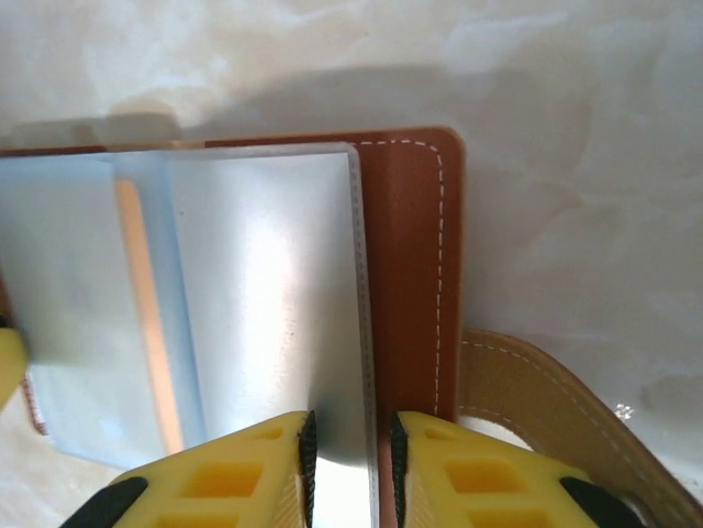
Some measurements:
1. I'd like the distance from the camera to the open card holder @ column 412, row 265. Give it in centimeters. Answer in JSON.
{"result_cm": 8.5}
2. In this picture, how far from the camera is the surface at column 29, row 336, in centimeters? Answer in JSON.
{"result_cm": 13.6}
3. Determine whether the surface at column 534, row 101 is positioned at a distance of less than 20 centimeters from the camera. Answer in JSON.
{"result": true}
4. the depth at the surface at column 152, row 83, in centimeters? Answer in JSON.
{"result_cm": 11.2}
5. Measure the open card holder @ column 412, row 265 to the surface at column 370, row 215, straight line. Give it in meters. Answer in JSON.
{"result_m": 0.013}
